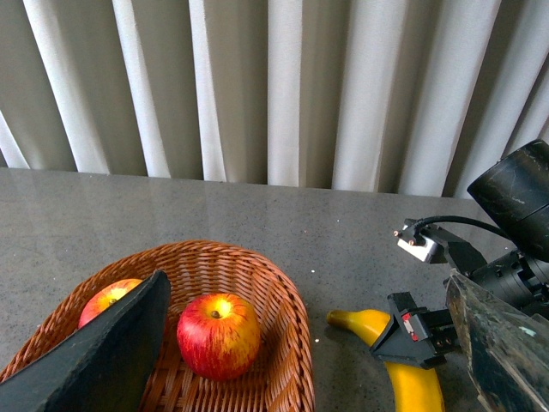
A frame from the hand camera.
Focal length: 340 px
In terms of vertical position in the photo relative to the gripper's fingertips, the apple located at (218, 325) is further down.
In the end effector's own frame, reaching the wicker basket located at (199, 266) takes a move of 9.7 cm left, 19.1 cm down and 24.1 cm forward.
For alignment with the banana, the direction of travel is right.
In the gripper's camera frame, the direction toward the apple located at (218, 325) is down.
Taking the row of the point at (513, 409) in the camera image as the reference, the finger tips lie above it.
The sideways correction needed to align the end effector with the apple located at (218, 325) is 5.5 cm left.
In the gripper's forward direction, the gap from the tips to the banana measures 9.8 cm.
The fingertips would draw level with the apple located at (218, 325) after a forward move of 12.2 cm.
